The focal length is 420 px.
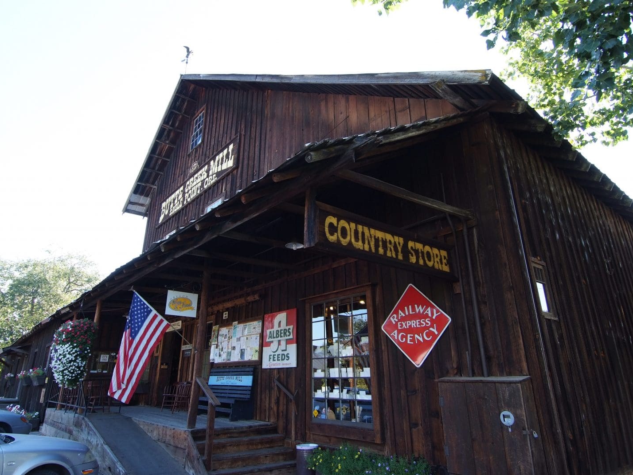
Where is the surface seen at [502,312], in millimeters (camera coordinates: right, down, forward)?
(2108, 852, 4773)

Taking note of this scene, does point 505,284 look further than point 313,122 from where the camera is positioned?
No

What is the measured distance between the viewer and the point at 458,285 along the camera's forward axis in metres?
5.21

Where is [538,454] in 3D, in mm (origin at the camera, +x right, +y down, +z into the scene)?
(1973, 1933, 3763)

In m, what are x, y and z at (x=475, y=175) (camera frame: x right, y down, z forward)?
(2.08, -0.81, 5.50)

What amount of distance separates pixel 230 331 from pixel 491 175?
6.51 metres

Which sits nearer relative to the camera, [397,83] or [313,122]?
[397,83]

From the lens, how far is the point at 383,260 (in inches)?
167

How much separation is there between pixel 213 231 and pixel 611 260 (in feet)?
24.7

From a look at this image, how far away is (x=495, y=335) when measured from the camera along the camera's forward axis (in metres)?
4.76

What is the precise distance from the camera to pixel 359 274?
6512 mm

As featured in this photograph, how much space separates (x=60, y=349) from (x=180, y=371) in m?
3.12

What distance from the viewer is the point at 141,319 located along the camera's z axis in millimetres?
7697

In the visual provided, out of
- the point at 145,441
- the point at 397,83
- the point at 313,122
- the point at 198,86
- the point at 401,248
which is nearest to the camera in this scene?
the point at 401,248

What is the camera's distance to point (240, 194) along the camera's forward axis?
4636 millimetres

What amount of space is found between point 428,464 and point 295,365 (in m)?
2.91

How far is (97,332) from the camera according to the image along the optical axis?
954cm

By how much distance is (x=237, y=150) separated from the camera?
10.6 metres

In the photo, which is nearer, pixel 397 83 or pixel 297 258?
pixel 397 83

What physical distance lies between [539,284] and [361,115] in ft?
13.1

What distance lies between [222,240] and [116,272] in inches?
114

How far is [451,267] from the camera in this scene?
5.25 meters

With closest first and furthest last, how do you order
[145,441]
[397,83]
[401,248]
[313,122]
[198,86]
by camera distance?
[401,248] < [397,83] < [145,441] < [313,122] < [198,86]
